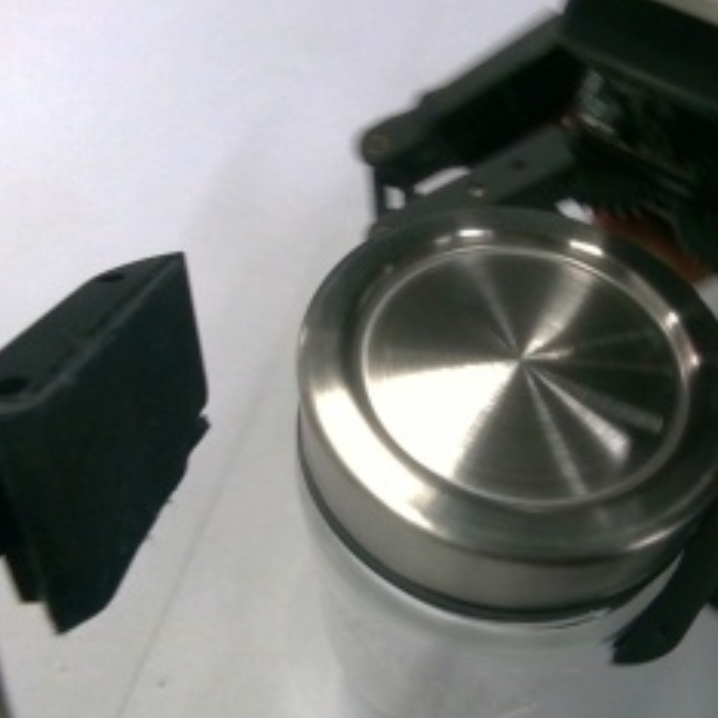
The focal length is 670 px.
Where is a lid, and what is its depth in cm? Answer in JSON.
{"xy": [520, 434], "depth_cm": 10.3}
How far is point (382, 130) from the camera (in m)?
0.156
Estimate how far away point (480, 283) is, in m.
0.119
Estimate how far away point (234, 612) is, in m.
0.213
